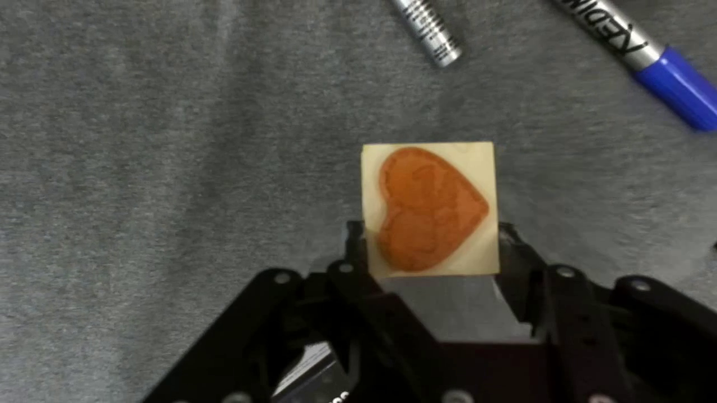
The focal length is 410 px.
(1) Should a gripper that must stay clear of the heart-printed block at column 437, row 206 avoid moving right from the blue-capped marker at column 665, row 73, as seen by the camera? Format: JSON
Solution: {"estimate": "no"}
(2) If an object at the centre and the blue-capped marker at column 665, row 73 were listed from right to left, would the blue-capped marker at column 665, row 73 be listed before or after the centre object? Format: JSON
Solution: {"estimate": "before"}
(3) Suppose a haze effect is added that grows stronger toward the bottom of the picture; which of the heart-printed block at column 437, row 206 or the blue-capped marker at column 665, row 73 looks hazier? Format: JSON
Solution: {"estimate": "the heart-printed block"}
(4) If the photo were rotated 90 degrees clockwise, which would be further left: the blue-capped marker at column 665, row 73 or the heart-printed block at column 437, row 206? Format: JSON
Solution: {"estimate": "the heart-printed block"}
